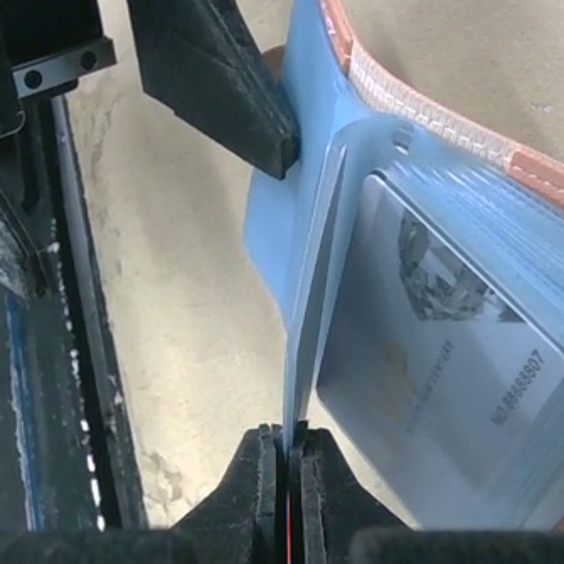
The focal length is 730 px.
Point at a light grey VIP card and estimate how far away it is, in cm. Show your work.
Location: (443, 369)
Edge pixels: (341, 283), (520, 462)
Apparent size = √((520 − 341)² + (462 − 283)²) = 253 px
Real size ≈ 5.1 cm
Depth = focal length × real size ÷ apparent size = 730 × 5.1 ÷ 253 = 14.7 cm
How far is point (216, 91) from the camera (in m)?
0.201
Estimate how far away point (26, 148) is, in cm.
45.8
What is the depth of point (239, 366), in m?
0.294
